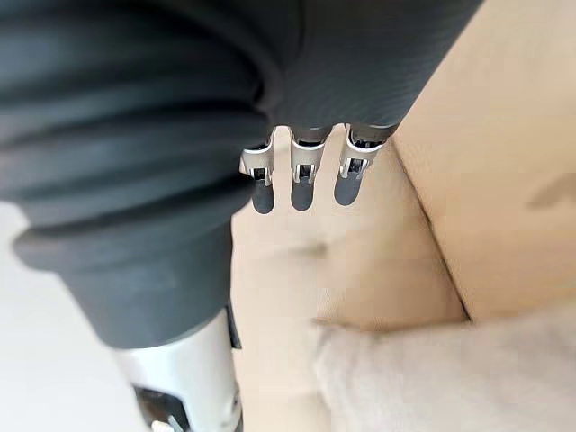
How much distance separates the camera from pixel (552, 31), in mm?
About 165 mm.

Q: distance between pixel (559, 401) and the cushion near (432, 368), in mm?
About 119 mm.

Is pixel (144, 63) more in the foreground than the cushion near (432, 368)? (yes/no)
Yes.

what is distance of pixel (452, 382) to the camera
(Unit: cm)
About 27.3 cm.

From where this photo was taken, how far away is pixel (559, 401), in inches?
About 7.3 in.

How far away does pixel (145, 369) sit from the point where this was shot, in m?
About 0.068 m.

